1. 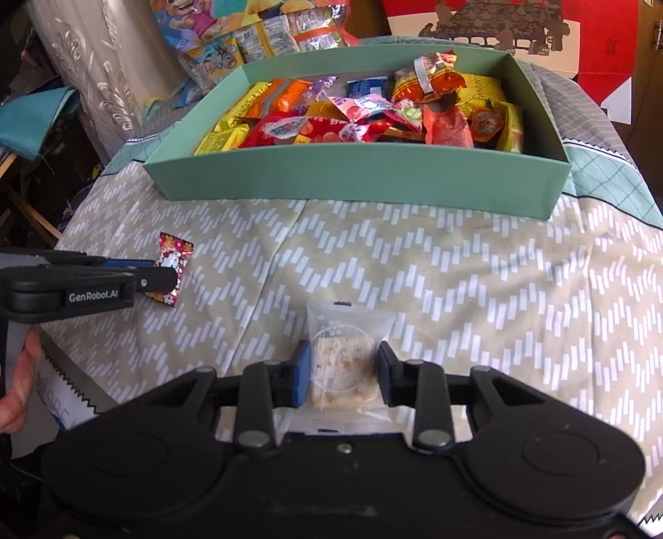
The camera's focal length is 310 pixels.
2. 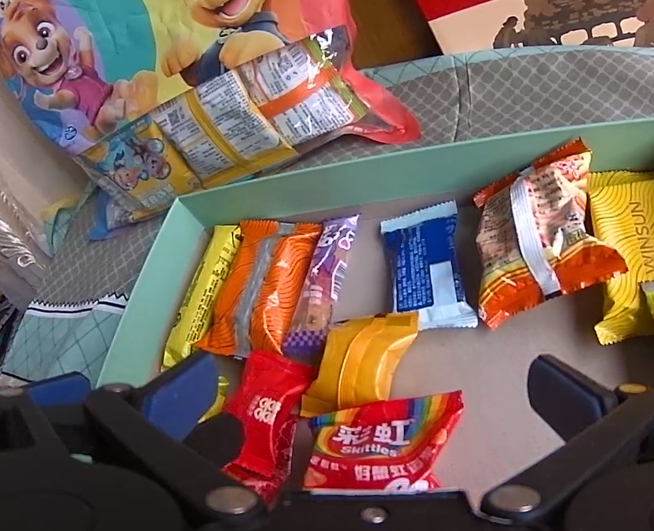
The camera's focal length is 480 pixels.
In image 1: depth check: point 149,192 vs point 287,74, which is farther point 287,74
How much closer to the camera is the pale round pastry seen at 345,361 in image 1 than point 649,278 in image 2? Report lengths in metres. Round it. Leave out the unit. 0.07
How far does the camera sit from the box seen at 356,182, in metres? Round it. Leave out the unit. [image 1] 0.23
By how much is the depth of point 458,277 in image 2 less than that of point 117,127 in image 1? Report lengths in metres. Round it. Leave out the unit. 0.24
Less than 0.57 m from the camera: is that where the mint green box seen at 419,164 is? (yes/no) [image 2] Yes.
